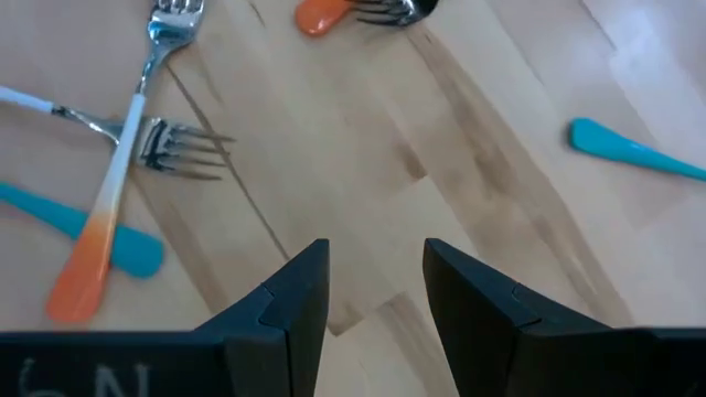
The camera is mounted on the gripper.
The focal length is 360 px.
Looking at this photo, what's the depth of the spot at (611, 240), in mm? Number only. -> 202
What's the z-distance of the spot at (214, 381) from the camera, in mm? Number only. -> 34
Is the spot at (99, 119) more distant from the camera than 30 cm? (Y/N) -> N
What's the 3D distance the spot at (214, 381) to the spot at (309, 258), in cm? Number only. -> 5.6
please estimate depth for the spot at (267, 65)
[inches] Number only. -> 7.5
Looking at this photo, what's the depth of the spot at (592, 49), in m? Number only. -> 0.215
